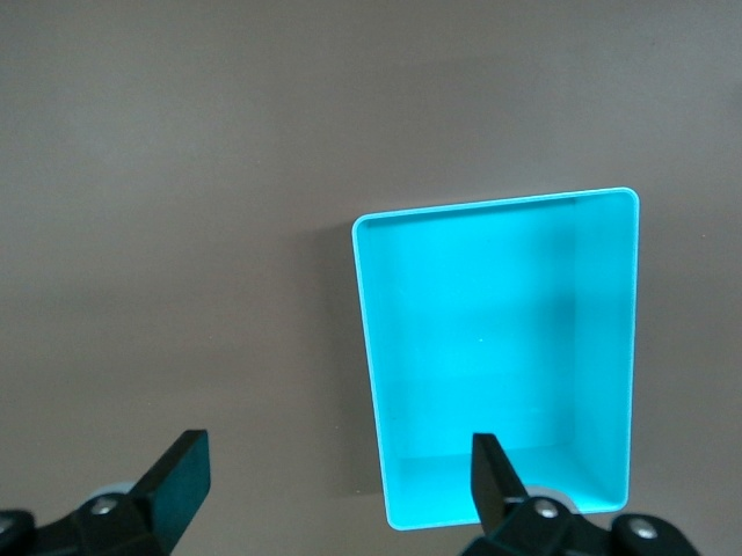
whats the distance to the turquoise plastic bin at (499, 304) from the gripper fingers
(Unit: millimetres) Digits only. 366
